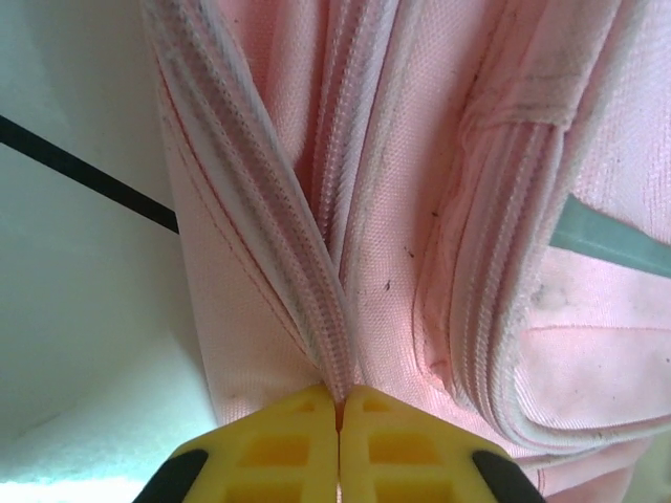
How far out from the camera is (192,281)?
0.293ft

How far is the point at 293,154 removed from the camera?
3.25 inches

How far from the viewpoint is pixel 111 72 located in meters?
0.077

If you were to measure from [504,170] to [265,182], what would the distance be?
0.167ft

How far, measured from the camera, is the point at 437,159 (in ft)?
0.321

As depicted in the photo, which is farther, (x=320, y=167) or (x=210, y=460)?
(x=320, y=167)

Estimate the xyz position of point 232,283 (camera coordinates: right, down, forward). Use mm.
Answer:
(-21, 6, 87)

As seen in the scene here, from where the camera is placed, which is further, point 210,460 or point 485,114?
point 485,114

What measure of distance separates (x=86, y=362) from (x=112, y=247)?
24 millimetres

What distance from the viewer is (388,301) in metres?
0.103

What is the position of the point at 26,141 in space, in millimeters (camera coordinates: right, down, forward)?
(-52, -19, 70)

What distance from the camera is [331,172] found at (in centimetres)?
8.4

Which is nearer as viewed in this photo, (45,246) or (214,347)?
(45,246)

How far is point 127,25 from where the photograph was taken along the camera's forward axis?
0.078m

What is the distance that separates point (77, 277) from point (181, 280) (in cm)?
2.2

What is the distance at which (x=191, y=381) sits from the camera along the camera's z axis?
10.1cm

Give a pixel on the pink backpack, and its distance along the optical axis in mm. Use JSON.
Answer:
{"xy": [419, 210], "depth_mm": 100}

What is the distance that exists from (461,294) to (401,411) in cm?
3.5
